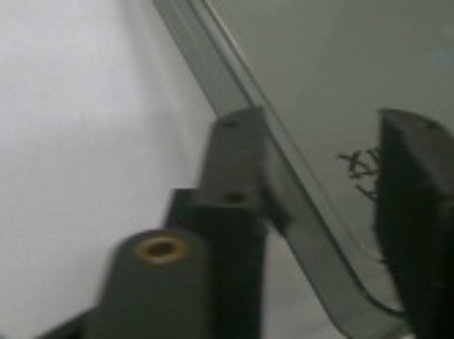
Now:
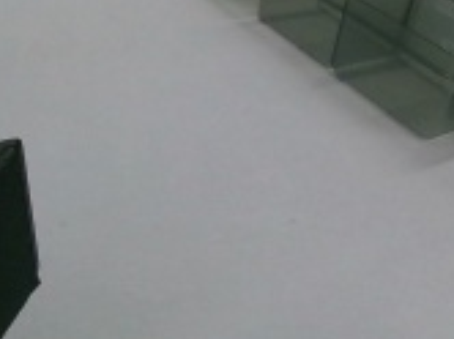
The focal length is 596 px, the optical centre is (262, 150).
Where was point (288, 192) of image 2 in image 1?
out of view
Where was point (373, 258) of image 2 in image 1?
out of view
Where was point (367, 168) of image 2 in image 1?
out of view
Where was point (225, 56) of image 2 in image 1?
out of view
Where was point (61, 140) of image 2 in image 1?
out of view
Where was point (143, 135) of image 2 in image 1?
out of view
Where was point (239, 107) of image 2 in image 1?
out of view
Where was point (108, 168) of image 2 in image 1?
out of view
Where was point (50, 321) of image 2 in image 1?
out of view
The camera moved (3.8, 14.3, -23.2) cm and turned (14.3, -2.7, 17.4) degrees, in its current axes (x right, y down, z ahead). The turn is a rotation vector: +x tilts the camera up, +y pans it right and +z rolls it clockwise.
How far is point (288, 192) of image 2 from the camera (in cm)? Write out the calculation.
Match in image 1: out of view, so can't triangulate
Depth ≈ 21.3 cm
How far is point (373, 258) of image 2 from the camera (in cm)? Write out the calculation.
Match in image 1: out of view, so can't triangulate
Depth ≈ 19.4 cm
